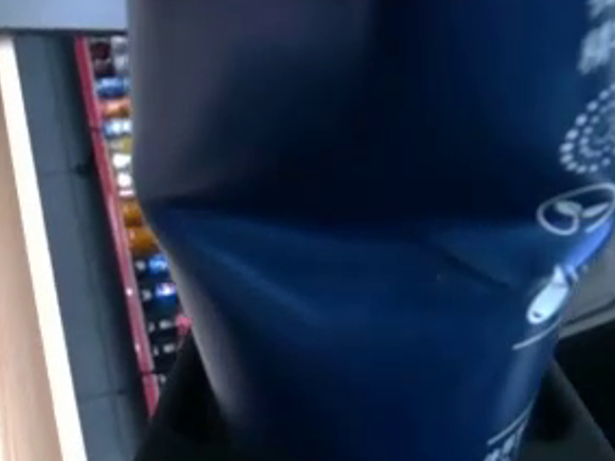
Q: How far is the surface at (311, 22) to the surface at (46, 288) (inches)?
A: 26.7 inches
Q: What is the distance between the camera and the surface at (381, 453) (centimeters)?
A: 6.0 centimeters
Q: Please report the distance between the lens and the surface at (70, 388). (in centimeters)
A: 64.5 centimeters
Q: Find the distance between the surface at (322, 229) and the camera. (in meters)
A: 0.053 meters
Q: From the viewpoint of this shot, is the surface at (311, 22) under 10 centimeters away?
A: Yep
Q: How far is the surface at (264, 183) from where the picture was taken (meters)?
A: 0.053 meters
